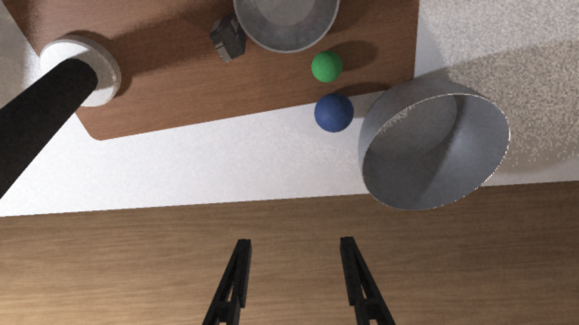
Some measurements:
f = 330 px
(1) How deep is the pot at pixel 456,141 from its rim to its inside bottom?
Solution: 3.6 inches
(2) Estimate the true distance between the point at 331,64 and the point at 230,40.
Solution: 5.0 inches
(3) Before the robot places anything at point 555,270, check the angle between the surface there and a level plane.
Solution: 90 degrees
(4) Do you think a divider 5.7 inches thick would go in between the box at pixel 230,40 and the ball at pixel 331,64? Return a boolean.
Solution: false
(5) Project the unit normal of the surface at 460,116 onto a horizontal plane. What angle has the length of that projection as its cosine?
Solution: 27 degrees
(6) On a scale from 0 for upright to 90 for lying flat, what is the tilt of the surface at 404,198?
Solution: 6 degrees
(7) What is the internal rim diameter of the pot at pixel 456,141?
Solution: 7.4 inches
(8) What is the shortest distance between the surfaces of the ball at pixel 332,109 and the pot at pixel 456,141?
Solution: 0.6 inches
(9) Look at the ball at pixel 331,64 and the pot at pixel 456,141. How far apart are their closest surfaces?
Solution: 2.5 inches
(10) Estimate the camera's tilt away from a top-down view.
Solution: 38 degrees
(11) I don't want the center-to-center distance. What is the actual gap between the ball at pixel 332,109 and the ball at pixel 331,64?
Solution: 0.7 inches
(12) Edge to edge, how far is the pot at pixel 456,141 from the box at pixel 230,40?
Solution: 7.0 inches
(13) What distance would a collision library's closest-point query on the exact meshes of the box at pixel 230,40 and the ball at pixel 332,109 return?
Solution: 4.8 inches
